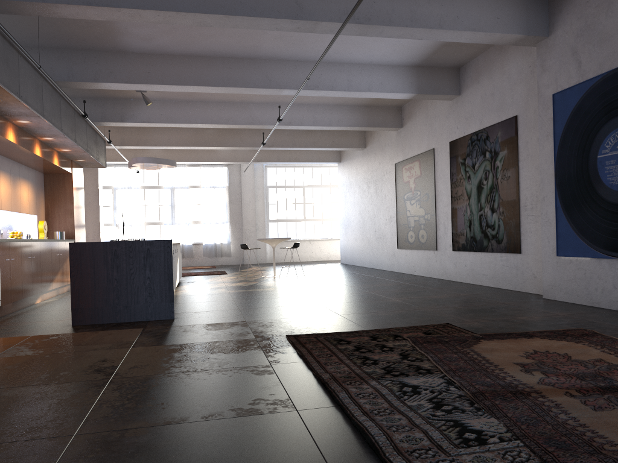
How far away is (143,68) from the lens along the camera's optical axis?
8.54 metres

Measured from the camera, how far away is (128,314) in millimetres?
6315

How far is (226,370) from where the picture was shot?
3.81m

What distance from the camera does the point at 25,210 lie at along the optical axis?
9.86 metres

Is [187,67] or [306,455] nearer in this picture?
[306,455]

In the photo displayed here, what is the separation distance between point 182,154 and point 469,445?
52.9ft

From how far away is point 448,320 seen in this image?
5694 millimetres

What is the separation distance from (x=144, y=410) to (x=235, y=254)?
1740cm

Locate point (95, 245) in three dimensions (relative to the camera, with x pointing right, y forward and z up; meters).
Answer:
(-2.76, 6.23, -0.03)

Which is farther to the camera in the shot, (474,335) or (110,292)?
(110,292)

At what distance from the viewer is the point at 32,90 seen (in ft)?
23.0

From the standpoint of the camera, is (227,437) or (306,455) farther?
(227,437)

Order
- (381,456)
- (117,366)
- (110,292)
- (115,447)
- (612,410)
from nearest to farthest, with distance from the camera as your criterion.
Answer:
(381,456) → (115,447) → (612,410) → (117,366) → (110,292)

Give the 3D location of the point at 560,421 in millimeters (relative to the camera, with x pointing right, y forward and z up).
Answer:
(1083, 2523, -841)

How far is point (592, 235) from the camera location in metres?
6.34

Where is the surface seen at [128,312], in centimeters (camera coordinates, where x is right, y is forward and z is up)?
(-240, 631, -82)

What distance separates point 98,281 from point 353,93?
18.0ft

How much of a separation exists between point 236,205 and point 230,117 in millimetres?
8618

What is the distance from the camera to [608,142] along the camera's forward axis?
6.05m

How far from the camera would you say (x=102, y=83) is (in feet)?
27.7

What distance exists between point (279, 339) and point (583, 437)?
10.0 ft

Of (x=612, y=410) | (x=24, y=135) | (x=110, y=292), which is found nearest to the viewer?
(x=612, y=410)

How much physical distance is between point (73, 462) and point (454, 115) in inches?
362
